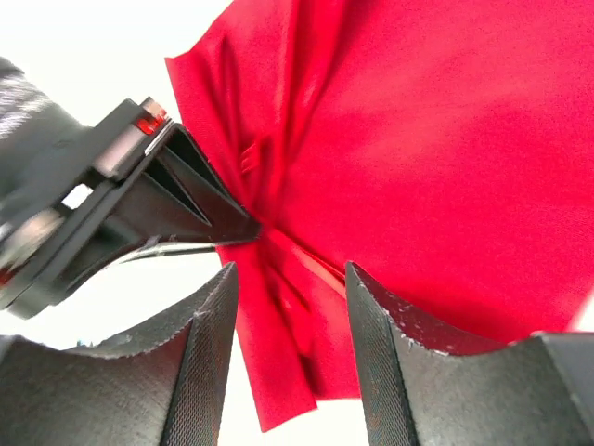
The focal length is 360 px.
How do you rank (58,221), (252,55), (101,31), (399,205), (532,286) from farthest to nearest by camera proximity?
(101,31), (252,55), (399,205), (532,286), (58,221)

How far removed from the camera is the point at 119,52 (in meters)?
0.290

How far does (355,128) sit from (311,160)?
0.032m

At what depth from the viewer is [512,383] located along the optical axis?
42mm

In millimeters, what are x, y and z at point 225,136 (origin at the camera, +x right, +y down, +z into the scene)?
(-46, -54, 232)

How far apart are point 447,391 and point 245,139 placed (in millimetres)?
201

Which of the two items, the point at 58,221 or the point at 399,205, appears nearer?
the point at 58,221

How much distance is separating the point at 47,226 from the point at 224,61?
15.1 centimetres

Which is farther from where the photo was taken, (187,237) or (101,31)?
(101,31)

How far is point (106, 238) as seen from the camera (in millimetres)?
147

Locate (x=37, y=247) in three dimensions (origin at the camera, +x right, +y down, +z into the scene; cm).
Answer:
(-8.8, 0.9, 12.2)

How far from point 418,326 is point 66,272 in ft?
0.390

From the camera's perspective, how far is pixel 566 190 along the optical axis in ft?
0.466

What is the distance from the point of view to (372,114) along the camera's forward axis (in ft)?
0.595

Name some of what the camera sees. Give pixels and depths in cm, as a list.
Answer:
- napkin (418, 139): 17.1 cm

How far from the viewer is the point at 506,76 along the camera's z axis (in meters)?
0.150

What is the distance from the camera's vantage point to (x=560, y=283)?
144 mm

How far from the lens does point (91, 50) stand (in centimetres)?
30.9
